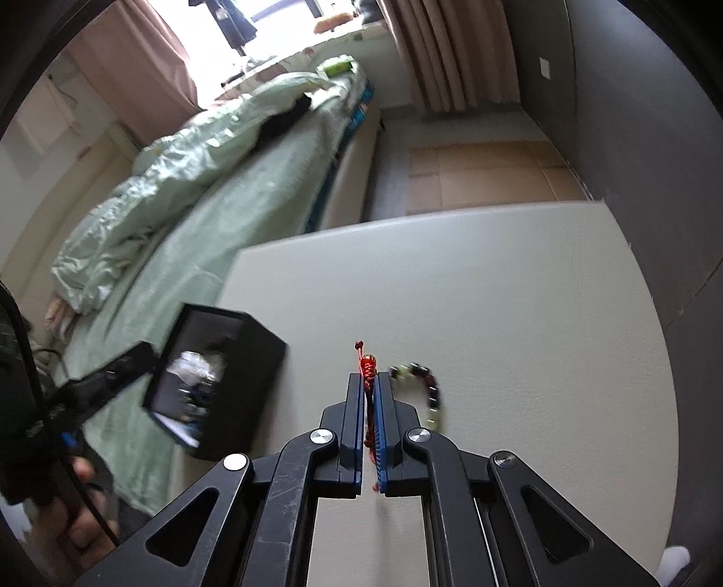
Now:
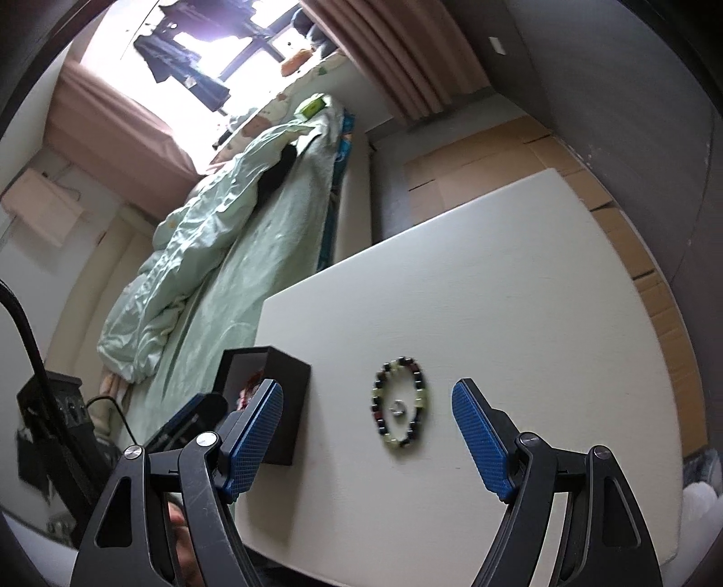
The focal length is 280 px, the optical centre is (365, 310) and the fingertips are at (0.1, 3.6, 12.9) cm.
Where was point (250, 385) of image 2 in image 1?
[207, 351]
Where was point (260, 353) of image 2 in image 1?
[229, 317]
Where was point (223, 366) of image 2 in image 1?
[180, 322]
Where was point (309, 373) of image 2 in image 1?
[284, 354]
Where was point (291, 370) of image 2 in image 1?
[264, 345]
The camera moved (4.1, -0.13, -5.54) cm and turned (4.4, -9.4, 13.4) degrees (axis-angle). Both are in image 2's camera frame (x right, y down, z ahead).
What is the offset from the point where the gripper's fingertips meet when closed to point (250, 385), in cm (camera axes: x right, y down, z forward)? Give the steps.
Match in image 1: (207, 351)
Lens distortion: too large to triangulate
Depth ≈ 29.7 cm
Right of the camera ≈ -13.4 cm
Down from the camera ≈ 8.7 cm
From the fingertips = (right, down, depth) − fingertips = (-13.4, 8.7, 29.7) − (0.1, 3.6, 12.9) = (-13.5, 5.1, 16.8) cm
If I closed now, would that point be between the fingertips? no
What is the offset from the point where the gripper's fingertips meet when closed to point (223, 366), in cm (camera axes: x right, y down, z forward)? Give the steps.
Match in image 1: (180, 322)
Lens distortion: too large to triangulate
Depth ≈ 30.4 cm
Right of the camera ≈ -17.2 cm
Down from the camera ≈ 6.8 cm
From the fingertips = (right, down, depth) − fingertips = (-17.2, 6.8, 30.4) − (0.1, 3.6, 12.9) = (-17.3, 3.2, 17.5) cm
If I closed now, would that point be between the fingertips? no
